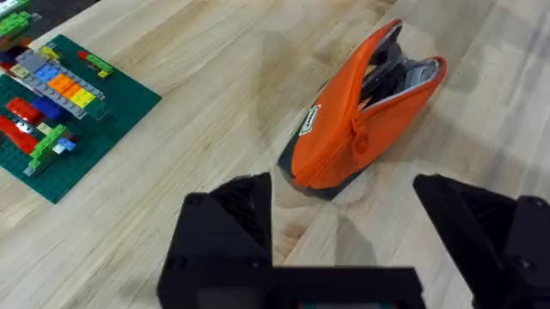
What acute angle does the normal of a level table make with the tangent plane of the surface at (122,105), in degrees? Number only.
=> 88
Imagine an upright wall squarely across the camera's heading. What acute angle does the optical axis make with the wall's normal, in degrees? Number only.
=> 64
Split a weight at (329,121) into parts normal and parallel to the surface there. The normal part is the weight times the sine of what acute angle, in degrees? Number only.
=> 23
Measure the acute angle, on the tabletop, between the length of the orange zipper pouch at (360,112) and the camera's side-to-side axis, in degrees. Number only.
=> 44
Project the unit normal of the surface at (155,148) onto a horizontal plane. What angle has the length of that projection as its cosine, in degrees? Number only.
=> 90
